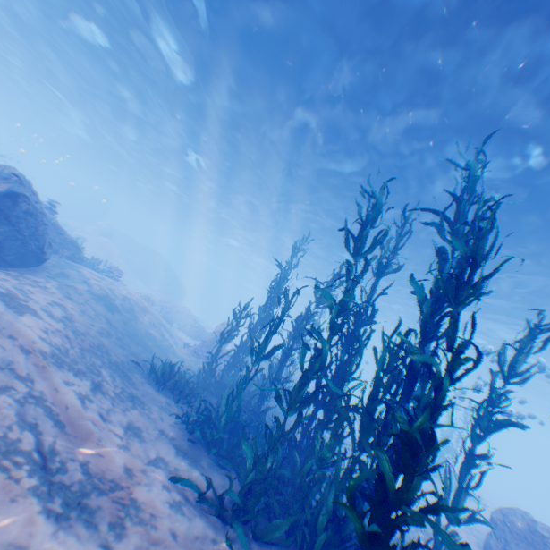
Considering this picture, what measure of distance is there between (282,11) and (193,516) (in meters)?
13.9

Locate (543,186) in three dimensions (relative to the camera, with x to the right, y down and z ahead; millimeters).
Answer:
(10078, -3316, 10817)

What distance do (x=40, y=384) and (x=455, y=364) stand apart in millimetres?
6203

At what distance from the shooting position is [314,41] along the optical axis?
10268 mm

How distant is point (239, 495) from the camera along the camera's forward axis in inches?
198

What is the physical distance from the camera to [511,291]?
708 inches

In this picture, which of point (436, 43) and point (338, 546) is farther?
point (436, 43)

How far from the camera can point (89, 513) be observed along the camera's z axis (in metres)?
3.40

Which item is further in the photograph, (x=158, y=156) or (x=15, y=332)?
(x=158, y=156)

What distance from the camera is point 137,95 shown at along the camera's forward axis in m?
19.3

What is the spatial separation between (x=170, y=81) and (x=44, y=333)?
52.4 feet

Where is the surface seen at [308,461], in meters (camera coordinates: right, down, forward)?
(0.67, 3.77, 5.73)

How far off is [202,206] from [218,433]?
100 ft

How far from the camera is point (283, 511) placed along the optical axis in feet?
17.1

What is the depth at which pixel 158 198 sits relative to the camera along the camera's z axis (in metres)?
41.2

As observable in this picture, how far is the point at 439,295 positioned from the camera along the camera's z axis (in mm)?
5257

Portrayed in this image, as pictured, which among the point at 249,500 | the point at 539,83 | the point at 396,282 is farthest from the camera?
the point at 396,282

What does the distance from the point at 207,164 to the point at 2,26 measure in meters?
16.1

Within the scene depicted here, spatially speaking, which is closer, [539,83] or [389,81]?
[539,83]

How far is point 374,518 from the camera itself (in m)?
3.04

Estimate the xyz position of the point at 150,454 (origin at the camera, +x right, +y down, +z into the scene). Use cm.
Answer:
(-230, 333, 524)

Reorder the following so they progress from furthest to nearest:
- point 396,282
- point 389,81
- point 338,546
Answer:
1. point 396,282
2. point 389,81
3. point 338,546

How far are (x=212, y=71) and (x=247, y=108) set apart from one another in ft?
7.39
